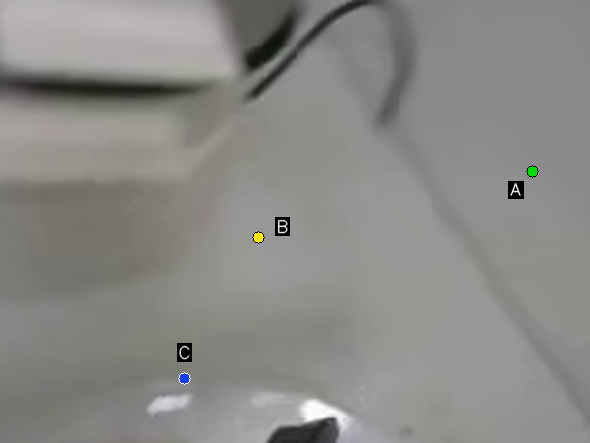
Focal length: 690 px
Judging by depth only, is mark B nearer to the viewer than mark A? Yes.
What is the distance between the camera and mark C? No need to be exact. 341 millimeters.
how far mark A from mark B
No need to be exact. 193 millimeters.
